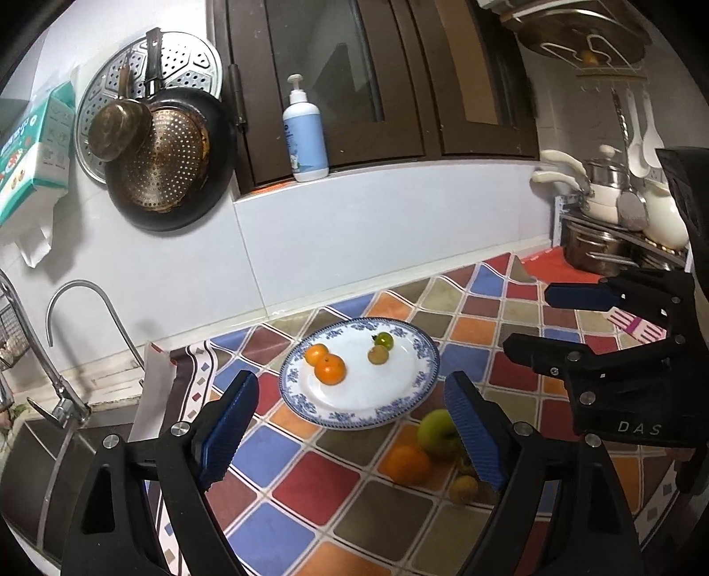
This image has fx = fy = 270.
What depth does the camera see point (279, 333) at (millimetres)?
About 450 millimetres.

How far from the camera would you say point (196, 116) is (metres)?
It's roughly 0.262 metres from the lens.

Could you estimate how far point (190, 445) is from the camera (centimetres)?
6.7 centimetres.

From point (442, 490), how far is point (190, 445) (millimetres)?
Estimated: 229 millimetres.

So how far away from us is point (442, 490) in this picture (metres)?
Roughly 0.198 metres.

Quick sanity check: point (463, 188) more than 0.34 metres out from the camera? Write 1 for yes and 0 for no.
1

